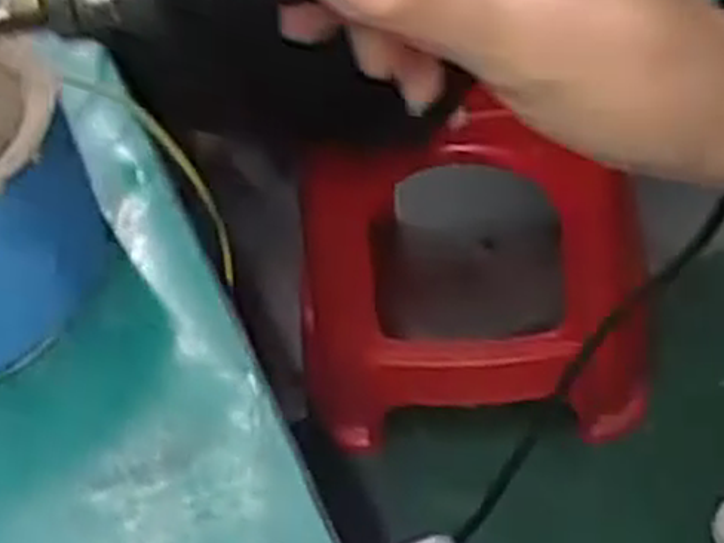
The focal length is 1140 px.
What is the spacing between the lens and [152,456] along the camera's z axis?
0.334 metres

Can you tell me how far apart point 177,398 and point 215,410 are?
0.016 m

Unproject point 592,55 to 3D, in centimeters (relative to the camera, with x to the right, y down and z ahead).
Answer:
(4.9, -4.5, 23.6)

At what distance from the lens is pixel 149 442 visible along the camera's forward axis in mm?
338

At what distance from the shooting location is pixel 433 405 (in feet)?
3.937

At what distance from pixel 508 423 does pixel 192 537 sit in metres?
0.929

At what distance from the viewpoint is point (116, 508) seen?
1.064 feet

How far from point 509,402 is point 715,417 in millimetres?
254

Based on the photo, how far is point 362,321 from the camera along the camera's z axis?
3.882 ft

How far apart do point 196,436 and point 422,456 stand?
3.045ft

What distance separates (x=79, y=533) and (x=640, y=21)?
201mm

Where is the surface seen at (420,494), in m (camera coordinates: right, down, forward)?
(0.067, 0.249, 1.269)

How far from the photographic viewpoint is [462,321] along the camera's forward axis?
1.453 meters

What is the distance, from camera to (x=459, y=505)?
50.42 inches

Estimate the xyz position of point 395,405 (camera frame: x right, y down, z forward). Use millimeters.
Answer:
(37, 141, 1199)

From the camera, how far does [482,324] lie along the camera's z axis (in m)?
1.463

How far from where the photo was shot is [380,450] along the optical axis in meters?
1.233
